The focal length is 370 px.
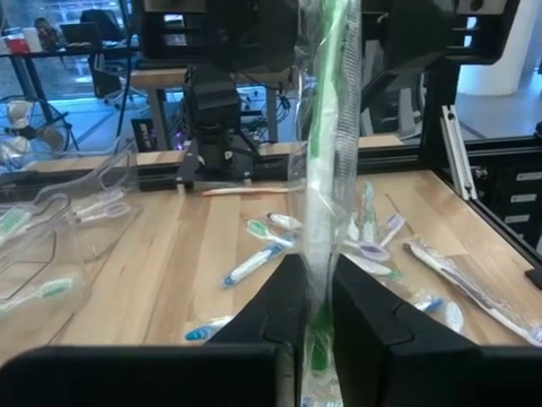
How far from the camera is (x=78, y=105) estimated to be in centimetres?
391.9

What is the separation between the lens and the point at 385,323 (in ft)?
0.210

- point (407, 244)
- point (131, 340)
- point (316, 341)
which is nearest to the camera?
point (316, 341)

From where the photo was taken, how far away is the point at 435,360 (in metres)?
0.044

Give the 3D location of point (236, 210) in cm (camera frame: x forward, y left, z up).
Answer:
(52.8, 4.9, -1.1)

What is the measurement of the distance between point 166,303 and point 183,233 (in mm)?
129

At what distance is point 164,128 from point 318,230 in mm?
1937

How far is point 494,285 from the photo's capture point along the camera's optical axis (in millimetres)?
354

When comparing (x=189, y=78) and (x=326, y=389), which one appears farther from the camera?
(x=189, y=78)

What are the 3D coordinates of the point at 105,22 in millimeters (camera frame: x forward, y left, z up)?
(3656, 1628, 1786)

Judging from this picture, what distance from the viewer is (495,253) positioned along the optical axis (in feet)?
1.309

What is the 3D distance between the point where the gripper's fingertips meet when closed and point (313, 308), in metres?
0.018

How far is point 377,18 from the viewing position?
179 mm

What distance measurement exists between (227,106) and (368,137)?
0.325m

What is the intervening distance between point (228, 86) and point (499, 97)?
159.92 inches

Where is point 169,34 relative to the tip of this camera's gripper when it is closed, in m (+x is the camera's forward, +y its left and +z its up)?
(0.071, 0.064, 0.102)

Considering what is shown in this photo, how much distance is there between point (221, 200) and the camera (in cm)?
55.7

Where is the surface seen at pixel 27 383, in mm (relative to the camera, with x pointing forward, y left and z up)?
(35, 23, -17)

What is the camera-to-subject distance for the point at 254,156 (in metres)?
0.621

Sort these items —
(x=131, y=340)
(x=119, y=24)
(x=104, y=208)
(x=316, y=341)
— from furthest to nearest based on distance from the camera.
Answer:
1. (x=119, y=24)
2. (x=104, y=208)
3. (x=131, y=340)
4. (x=316, y=341)

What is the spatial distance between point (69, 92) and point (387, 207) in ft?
14.029

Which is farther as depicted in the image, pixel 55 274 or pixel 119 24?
pixel 119 24

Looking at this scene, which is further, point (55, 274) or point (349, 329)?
point (55, 274)

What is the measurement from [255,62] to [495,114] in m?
3.714

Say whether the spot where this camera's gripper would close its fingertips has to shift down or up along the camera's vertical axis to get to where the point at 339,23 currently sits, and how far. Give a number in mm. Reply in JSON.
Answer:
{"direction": "up", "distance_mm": 69}

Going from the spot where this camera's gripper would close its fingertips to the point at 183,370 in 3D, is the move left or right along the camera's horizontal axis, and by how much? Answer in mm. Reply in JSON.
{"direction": "left", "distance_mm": 23}

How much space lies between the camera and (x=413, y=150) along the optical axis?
624 millimetres
